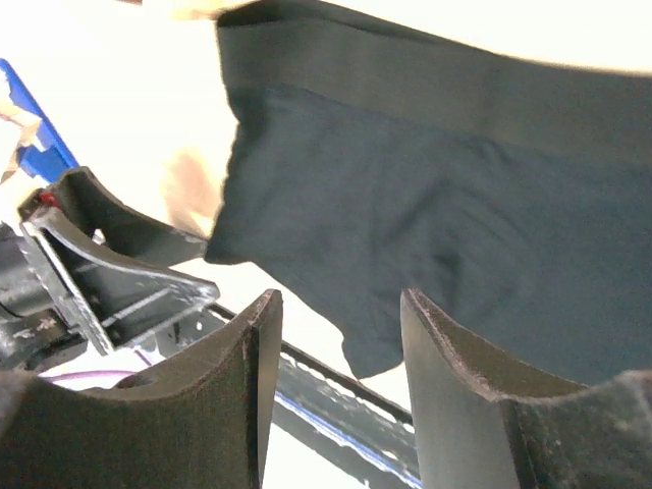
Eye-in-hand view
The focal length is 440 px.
Which way, and how far, should the hand shift sideways to be centered on the fabric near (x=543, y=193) in millimeters? A rough figure will do.
=> right: 98 mm
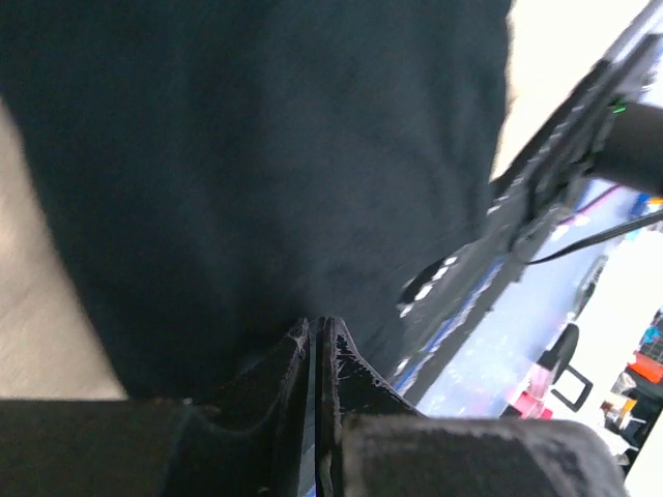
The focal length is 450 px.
Which way, and how far, should the hand shift sideways to be centered on the fabric near (x=258, y=135) in millimeters? A rough figure will do.
=> left: 16 mm
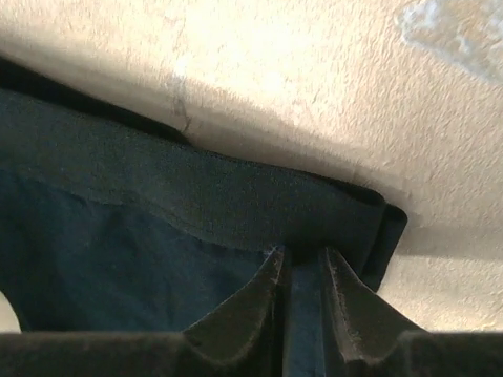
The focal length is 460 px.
Which way, and how far, should the hand shift sideways to be centered on the fabric near (x=121, y=224) in millimeters? A rough figure will do.
=> left: 71 mm
